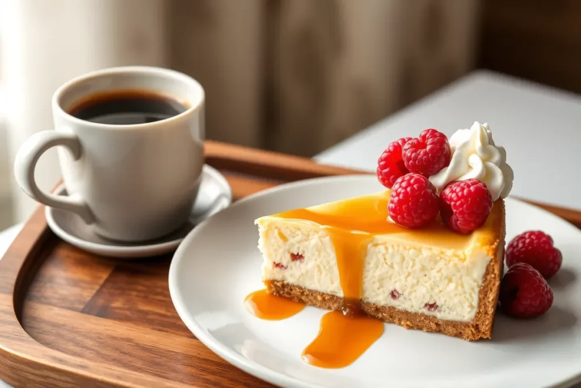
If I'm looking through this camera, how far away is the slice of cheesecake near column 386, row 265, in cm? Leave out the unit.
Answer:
52.9
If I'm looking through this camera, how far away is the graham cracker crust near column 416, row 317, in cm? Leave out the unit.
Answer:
52.9
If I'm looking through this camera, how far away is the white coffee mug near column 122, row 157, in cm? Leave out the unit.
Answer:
54.1
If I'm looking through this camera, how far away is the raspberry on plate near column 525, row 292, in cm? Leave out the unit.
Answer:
50.8
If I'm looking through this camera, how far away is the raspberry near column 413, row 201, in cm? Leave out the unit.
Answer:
50.7
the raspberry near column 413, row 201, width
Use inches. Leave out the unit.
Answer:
0.9
